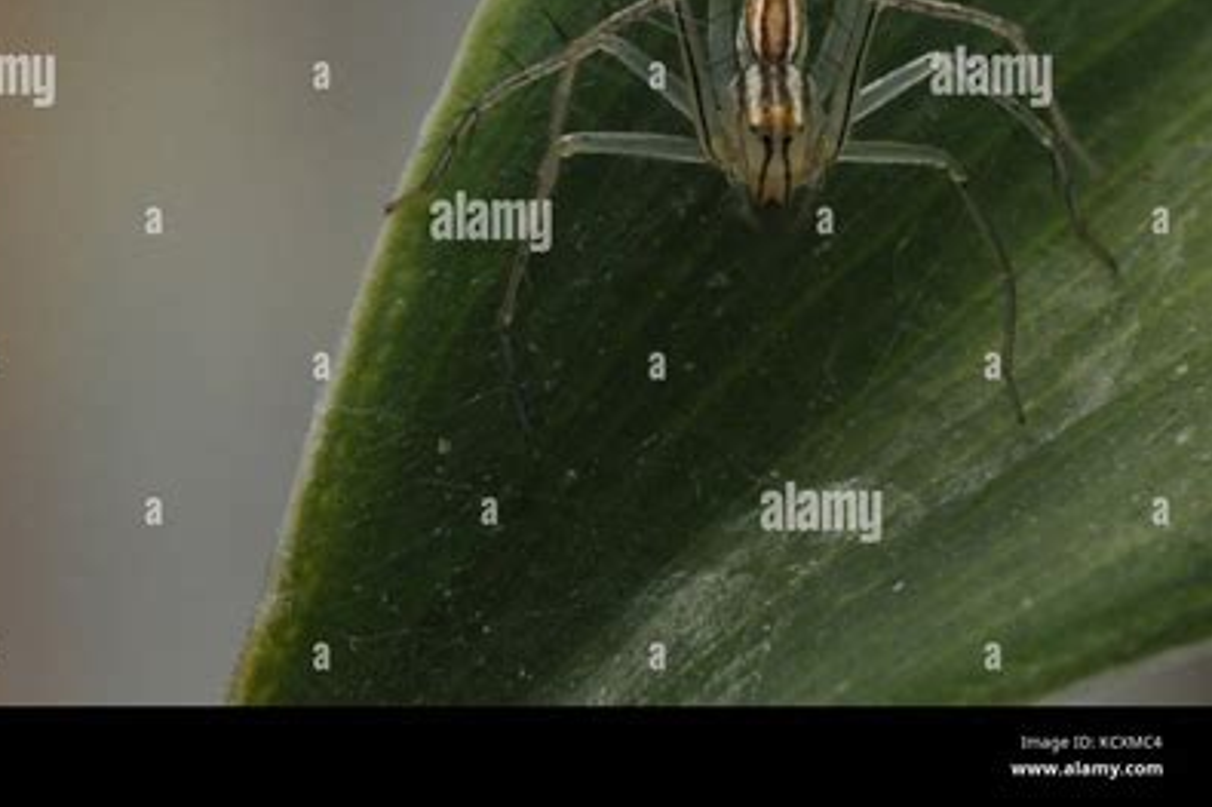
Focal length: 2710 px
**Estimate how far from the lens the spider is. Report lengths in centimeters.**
Close to 7.9 cm.

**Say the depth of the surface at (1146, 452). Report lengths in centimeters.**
Estimated at 7.7 cm.

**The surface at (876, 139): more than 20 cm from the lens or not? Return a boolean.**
False

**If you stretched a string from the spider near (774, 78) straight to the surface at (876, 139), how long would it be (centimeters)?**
Close to 0.3 cm.

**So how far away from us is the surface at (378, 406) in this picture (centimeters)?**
It's about 7.4 cm away.

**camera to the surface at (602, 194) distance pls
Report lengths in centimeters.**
I'd estimate 7.9 cm.

